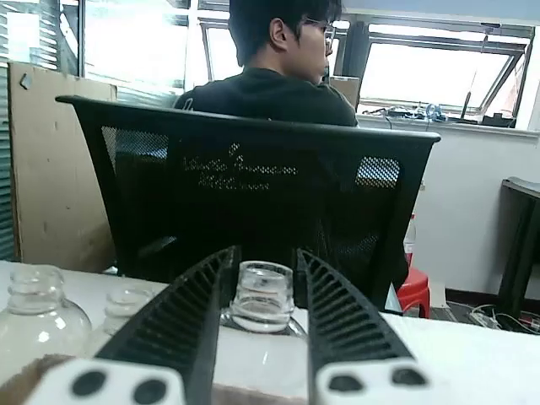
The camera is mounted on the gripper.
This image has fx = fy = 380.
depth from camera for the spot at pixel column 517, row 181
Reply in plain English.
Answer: The depth is 1.84 meters.
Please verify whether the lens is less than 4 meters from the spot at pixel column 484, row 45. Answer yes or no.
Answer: Yes
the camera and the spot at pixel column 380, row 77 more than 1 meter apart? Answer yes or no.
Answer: Yes
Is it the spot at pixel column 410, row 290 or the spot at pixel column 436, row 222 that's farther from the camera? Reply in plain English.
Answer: That's the spot at pixel column 436, row 222.
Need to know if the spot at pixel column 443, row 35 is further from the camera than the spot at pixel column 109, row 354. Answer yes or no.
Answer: Yes
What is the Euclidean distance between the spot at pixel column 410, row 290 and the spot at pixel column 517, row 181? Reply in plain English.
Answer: Roughly 0.91 meters.
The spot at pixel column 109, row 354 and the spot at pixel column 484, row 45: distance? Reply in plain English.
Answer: Around 2.29 meters, point to point.
